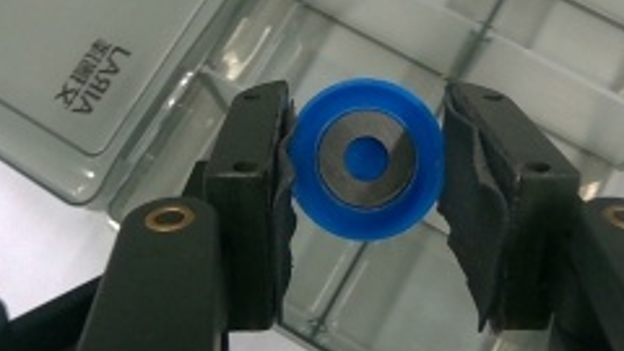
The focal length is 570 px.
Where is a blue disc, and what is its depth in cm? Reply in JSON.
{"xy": [388, 170], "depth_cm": 9.4}
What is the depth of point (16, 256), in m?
0.189
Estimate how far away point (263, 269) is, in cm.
7.2
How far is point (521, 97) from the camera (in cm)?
18.4
